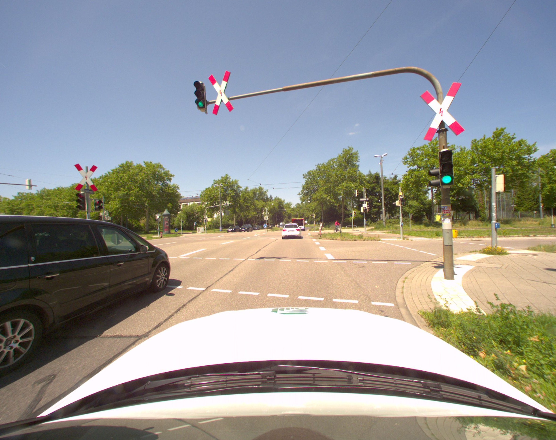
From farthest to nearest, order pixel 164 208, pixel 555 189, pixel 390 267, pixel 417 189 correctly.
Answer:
pixel 164 208 > pixel 417 189 > pixel 555 189 > pixel 390 267

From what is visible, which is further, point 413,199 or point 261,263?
point 413,199

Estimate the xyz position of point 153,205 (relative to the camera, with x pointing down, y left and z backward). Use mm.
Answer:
(-3077, 26243, -49508)

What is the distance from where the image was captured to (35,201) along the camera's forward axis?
8283 centimetres

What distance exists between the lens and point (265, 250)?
12.4m

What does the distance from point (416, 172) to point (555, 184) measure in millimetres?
13873

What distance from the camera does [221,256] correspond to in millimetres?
10612

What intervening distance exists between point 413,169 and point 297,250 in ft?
114

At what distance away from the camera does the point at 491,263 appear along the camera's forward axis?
22.2 ft

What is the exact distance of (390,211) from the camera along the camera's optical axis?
45290 mm

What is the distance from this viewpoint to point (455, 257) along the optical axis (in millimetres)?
7980

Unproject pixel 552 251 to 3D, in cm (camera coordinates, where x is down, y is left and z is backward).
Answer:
(116, -1026, -811)

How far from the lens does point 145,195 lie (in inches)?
1879

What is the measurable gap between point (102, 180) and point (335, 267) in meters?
64.4

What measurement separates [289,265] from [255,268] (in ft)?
3.74

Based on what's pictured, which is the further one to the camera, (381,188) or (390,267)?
(381,188)

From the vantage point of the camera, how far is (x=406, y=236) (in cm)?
1898

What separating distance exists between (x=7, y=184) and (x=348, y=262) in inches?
1068

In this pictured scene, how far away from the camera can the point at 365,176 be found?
4007 centimetres

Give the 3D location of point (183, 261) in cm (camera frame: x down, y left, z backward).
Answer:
(169, 385, -958)

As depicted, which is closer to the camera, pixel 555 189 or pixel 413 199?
pixel 555 189

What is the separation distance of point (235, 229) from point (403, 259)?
1728 inches

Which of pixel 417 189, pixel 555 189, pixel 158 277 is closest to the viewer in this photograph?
pixel 158 277
